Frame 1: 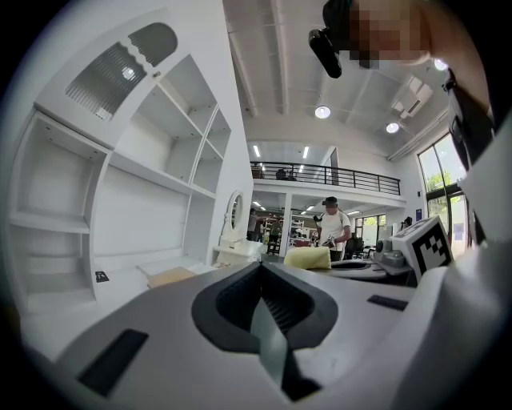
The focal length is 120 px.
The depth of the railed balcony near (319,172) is 4.62 m.
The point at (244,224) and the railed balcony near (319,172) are 3.98 m apart.
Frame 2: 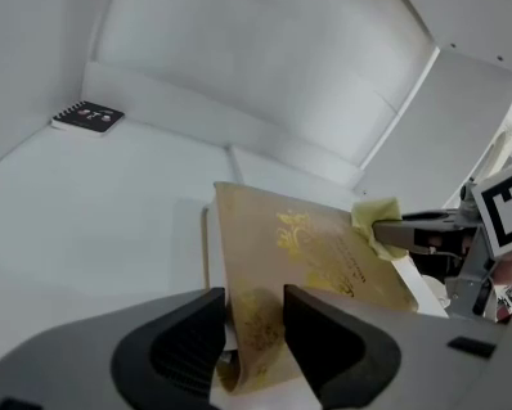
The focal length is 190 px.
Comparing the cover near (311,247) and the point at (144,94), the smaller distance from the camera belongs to the cover near (311,247).
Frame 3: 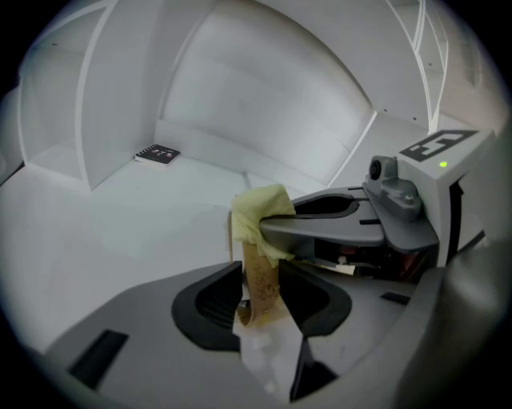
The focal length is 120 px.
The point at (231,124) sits 0.31 m from the camera.
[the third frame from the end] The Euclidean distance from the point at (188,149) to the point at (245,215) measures 1.99 m.
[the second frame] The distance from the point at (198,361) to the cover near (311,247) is 0.13 m.
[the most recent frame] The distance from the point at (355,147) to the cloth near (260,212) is 0.59 m.
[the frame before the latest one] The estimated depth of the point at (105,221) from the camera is 0.14 m.
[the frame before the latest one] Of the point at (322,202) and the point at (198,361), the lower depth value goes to the point at (198,361).
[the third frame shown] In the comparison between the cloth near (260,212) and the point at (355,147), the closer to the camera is the cloth near (260,212).
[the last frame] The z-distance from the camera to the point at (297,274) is 0.07 m.
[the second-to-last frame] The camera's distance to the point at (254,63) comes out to 0.31 m.
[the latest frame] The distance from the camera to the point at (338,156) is 0.46 m.
